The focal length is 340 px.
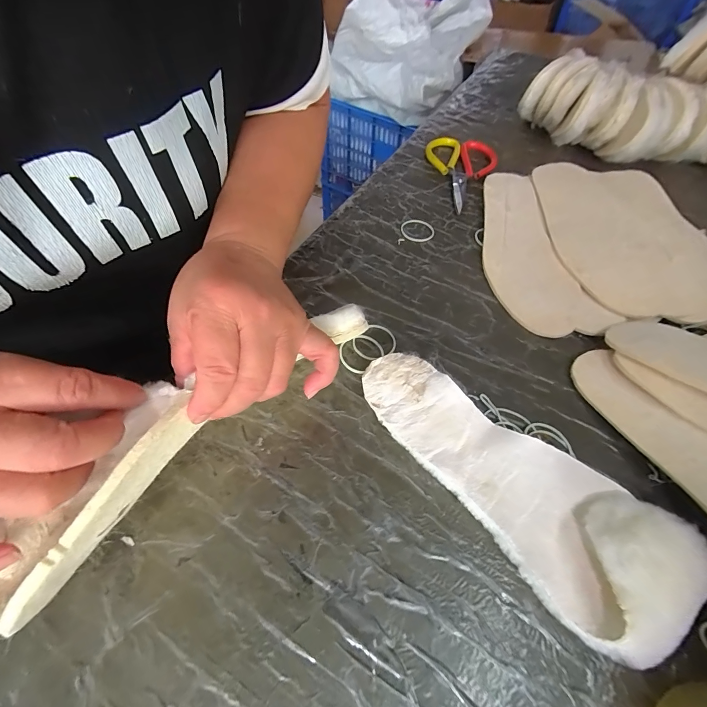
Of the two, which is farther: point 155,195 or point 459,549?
point 459,549

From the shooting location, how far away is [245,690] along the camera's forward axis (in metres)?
0.189

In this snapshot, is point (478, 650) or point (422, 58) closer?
point (478, 650)

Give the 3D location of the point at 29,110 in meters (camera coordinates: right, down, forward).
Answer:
(-0.144, -0.108, 0.153)

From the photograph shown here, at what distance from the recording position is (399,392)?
28.5cm

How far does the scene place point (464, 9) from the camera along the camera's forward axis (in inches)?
38.70

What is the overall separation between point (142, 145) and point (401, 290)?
0.250 meters

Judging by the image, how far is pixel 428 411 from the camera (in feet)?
0.902

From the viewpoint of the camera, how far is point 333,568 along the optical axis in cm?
22.5

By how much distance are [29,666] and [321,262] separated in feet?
1.200

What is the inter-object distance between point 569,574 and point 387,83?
3.638 ft

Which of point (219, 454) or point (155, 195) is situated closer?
point (155, 195)

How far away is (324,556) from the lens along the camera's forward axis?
0.748ft

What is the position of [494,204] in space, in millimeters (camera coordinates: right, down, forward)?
(183, -194, 445)

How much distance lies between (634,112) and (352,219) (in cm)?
42.1

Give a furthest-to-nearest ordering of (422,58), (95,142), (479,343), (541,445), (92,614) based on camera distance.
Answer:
(422,58) → (479,343) → (541,445) → (92,614) → (95,142)

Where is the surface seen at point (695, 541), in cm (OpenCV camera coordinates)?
(20.4, 11.2, 20.5)

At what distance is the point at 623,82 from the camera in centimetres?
49.9

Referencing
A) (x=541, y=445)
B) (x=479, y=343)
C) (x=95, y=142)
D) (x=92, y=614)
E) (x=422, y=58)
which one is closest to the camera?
(x=95, y=142)

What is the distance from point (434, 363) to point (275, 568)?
0.636 feet

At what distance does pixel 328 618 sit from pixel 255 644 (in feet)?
0.143

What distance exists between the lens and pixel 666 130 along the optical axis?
1.539 feet

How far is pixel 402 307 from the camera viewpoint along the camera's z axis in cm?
35.6
